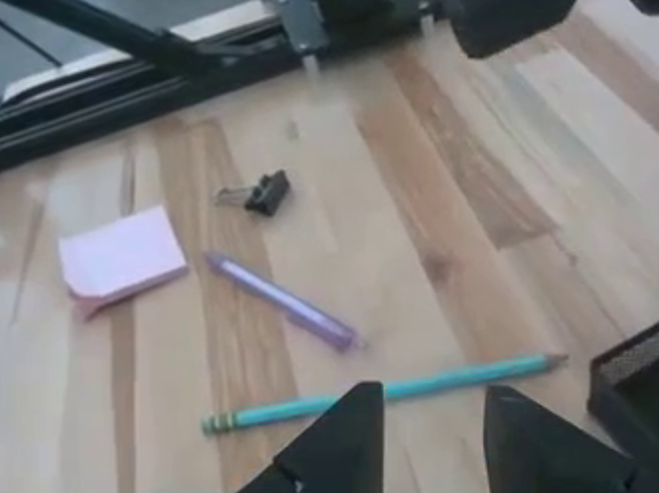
Sweeping a sheet leftward across the whole view, which ends up covered last: the small black clip located at (258, 196) or the teal pen located at (534, 364)?
the small black clip

If I tell you to grab whichever is farther left in the image, which do you take, the teal pen located at (534, 364) or the small black clip located at (258, 196)?
the small black clip

